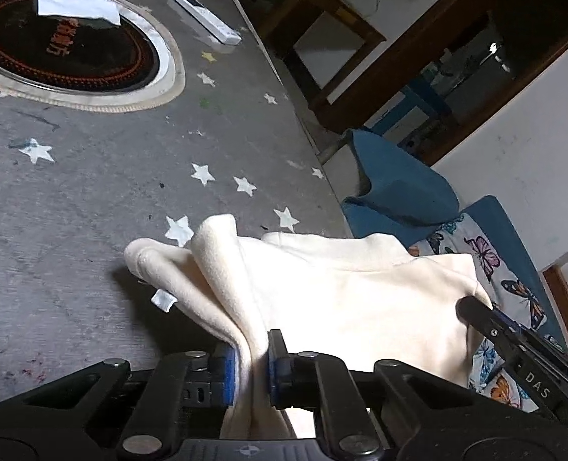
Looking through the camera, the grey star-patterned table at pixel 23,196 is about 190 millimetres away.
Of the spot at pixel 414,287 and the spot at pixel 535,280, the shallower in depth is the spot at pixel 414,287.
The real-world distance between the cream garment at pixel 354,296 and the spot at pixel 535,280 is approximately 1540 millimetres.
